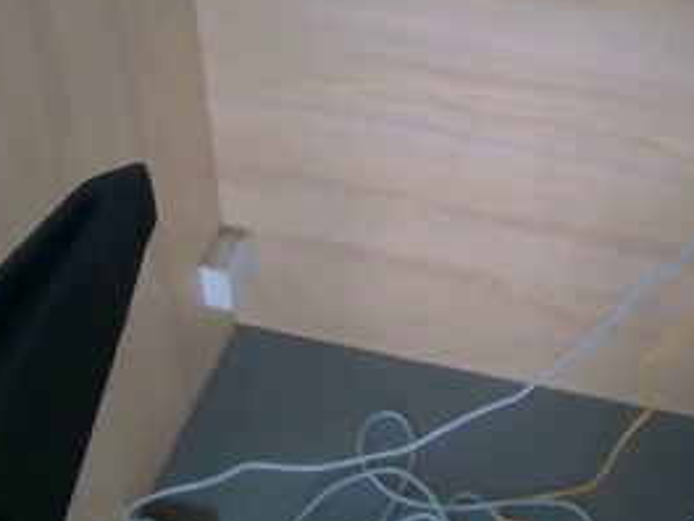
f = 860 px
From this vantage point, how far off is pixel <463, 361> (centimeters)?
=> 134.3 cm
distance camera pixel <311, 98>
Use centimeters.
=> 105.1 cm
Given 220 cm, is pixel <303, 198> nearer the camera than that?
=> Yes
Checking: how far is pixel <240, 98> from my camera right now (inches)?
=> 42.4 in
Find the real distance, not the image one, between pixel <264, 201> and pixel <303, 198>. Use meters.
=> 0.057 m
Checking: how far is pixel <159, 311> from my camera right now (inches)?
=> 44.3 in
